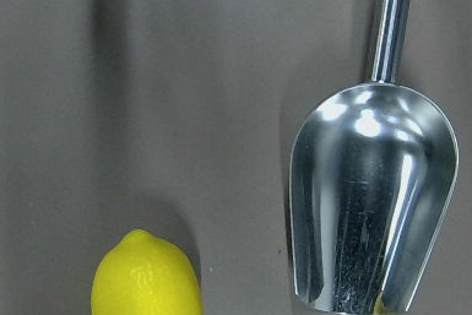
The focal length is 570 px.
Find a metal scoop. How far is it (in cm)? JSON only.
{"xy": [374, 157], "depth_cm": 33.7}
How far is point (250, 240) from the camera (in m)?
0.368
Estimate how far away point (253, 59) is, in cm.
37.6
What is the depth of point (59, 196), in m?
0.373
